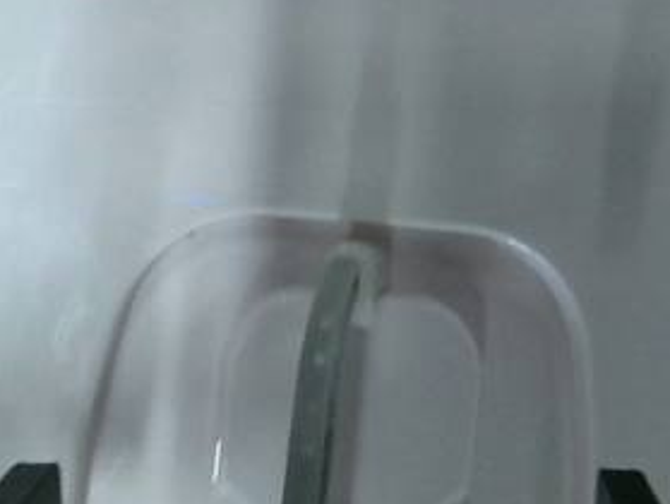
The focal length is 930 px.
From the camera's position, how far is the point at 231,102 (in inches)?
7.40

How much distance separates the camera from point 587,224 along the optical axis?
196 millimetres

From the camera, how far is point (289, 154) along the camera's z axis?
0.626ft

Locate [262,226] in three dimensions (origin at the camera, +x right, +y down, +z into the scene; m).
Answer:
(-0.015, -0.006, 0.192)

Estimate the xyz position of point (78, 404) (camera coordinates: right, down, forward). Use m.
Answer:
(-0.050, 0.029, 0.188)

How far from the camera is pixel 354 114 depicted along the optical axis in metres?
0.19

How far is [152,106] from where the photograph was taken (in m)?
0.19

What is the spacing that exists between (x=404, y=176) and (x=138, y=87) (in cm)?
5.7

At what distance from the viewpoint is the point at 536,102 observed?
7.62 inches

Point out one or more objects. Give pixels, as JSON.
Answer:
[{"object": "see-through handle", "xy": [330, 481]}]

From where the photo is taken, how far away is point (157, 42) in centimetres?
18.5

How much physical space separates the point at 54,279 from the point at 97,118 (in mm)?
32

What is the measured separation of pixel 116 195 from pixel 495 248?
0.08m

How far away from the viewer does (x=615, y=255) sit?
0.20 meters

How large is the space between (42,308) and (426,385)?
0.08 m
